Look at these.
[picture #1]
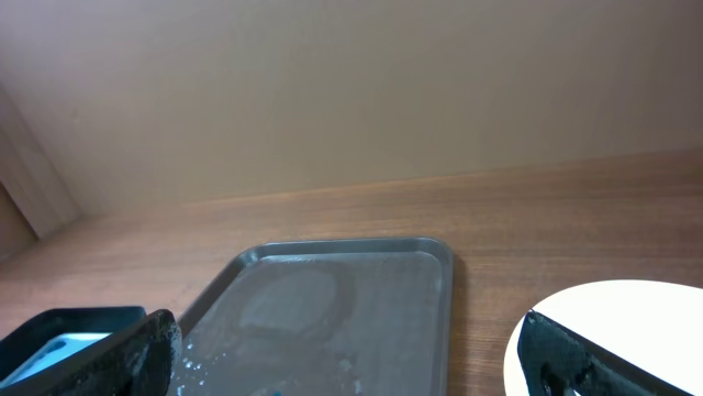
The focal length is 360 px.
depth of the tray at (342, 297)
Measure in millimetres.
Depth: 391mm.
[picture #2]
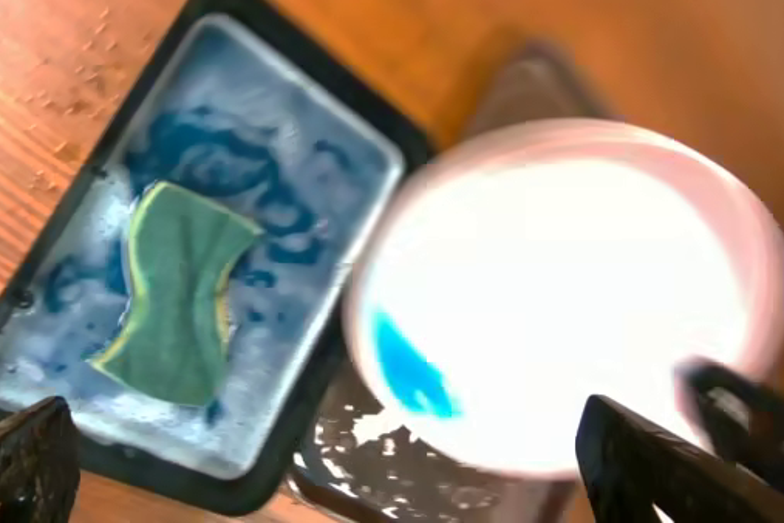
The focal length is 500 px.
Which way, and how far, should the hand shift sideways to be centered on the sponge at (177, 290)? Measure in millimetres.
It comes to 86mm left.
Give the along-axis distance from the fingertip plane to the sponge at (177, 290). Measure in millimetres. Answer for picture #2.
It's 173mm.
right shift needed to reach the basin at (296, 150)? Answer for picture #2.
Nope.
